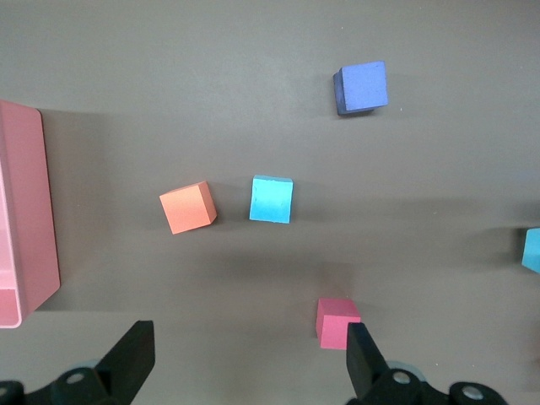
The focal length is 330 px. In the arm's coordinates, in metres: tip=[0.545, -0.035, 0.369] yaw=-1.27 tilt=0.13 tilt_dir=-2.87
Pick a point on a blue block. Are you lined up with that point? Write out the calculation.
Blue block: at (272, 191)
Where the gripper would land: (266, 202)
Offset right in the image ≈ 0.011 m
Offset up in the image ≈ 0.014 m
Image right, in the arm's axes = (cos(yaw), sin(yaw)) = (cos(-1.27), sin(-1.27)) = (0.296, -0.955)
Image up, in the arm's axes = (-sin(yaw), cos(yaw)) = (0.955, 0.296)
Move = offset right × image right + offset up × image up = 0.011 × (0.296, -0.955) + 0.014 × (0.955, 0.296) = (0.017, -0.006) m
New position = tip + move = (0.545, -0.035) + (0.017, -0.006) = (0.562, -0.041) m
Distance to move = √(0.017² + (-0.006)²) = 0.018 m
Lined up (within 0.02 m)? 0.018 < 0.02, so yes
